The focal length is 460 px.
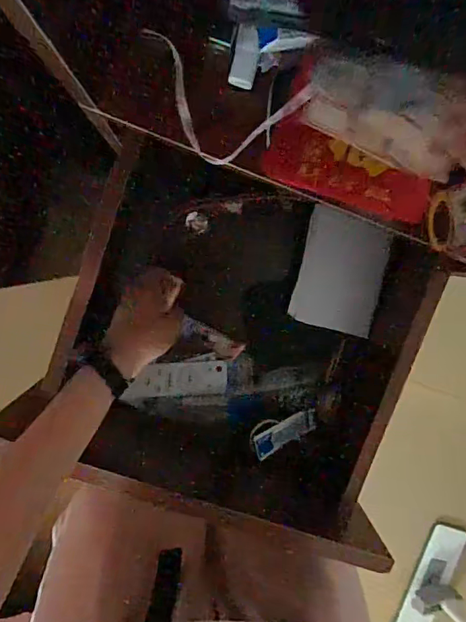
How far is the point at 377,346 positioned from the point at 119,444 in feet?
1.02

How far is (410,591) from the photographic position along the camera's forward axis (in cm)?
137.3

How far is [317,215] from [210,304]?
161 mm

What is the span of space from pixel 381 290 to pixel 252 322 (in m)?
0.15

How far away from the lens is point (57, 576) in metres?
0.47

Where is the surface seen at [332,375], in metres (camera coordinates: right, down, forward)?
(0.116, 0.075, 0.537)

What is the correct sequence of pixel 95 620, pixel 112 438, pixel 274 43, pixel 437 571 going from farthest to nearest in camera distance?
1. pixel 437 571
2. pixel 112 438
3. pixel 95 620
4. pixel 274 43

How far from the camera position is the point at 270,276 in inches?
21.48

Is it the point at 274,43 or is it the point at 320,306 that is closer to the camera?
the point at 274,43

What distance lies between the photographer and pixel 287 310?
1.800 ft

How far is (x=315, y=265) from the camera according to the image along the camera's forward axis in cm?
52.8

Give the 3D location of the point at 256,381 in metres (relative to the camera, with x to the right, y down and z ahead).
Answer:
(0.028, 0.086, 0.563)

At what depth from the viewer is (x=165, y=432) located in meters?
0.55

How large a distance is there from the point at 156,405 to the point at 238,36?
388 millimetres

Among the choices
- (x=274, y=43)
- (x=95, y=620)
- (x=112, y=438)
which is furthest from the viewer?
(x=112, y=438)

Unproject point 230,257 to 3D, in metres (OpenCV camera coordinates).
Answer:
(-0.003, -0.062, 0.541)

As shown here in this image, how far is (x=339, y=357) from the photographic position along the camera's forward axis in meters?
0.53

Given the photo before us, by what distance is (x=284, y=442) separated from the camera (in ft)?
1.80

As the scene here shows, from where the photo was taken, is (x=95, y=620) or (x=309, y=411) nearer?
(x=95, y=620)

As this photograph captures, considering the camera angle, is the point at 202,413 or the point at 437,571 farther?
the point at 437,571

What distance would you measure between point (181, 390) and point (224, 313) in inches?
4.18

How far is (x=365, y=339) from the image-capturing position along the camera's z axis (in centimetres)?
51.4

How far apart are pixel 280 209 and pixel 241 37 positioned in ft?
0.66
